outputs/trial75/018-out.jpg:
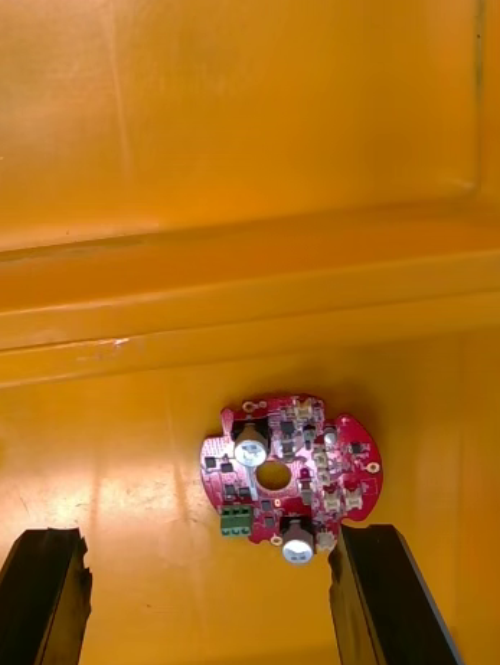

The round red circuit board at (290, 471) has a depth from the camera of 293 mm.
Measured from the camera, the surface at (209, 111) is 230 mm away.
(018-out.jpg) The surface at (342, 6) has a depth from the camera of 218 mm.
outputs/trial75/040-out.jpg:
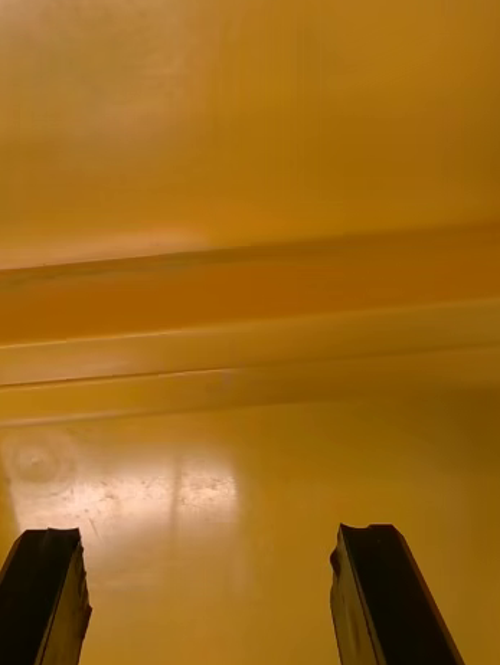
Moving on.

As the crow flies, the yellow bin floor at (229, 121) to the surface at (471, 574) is 253 mm.
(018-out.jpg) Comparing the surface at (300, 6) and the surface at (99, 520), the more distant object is the surface at (99, 520).
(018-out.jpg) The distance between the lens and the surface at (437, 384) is 292 mm.
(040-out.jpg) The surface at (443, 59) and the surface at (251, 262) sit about 103 mm from each other.
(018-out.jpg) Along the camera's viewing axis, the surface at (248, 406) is 283 mm out.
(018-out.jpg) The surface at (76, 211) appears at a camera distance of 241 mm.
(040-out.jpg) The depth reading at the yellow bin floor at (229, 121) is 208 mm.
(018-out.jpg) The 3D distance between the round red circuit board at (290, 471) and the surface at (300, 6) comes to 214 mm.
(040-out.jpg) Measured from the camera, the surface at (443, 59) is 202 mm away.
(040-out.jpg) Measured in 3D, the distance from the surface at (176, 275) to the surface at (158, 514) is 130 mm.
